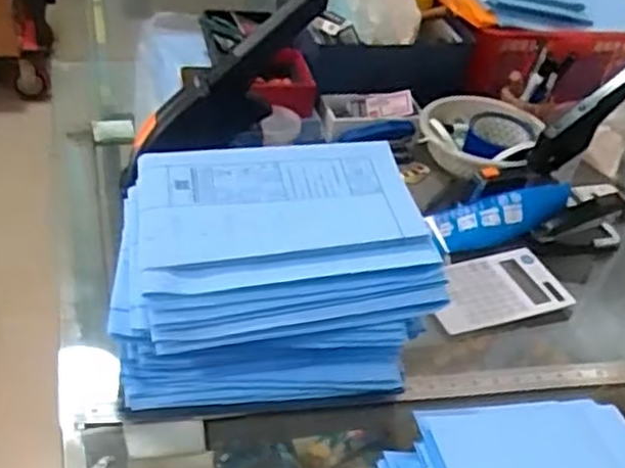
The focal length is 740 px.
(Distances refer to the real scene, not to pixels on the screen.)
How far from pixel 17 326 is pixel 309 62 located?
3.983 ft

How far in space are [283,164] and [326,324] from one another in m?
0.211

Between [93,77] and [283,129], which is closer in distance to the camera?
[283,129]

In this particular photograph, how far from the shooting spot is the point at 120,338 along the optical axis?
28.70 inches

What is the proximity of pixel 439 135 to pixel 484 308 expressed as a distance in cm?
31.6

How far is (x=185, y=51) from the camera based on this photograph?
1.359 meters

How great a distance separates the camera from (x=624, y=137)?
1241mm

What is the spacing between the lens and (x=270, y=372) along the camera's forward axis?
30.21 inches

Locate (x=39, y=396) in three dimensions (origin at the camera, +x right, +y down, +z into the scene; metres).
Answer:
(-0.759, 0.453, 1.999)

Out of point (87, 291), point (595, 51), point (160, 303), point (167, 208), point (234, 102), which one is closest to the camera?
point (160, 303)

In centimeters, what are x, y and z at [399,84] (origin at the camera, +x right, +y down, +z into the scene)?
(14.3, -24.8, 126.3)

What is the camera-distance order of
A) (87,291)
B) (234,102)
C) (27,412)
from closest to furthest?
(87,291) → (234,102) → (27,412)

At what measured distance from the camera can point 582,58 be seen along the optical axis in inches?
51.60

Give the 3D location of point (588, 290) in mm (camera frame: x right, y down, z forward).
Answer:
(621, 130, 1708)

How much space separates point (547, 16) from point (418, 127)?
34.2cm

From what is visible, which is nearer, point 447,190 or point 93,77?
point 447,190

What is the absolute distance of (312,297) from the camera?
724 millimetres

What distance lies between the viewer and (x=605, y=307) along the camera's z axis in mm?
1684

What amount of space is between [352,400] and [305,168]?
0.867ft

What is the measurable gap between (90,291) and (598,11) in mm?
998

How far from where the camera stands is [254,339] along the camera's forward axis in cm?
73.0

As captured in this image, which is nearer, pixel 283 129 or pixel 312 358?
pixel 312 358

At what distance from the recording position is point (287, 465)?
1.589m
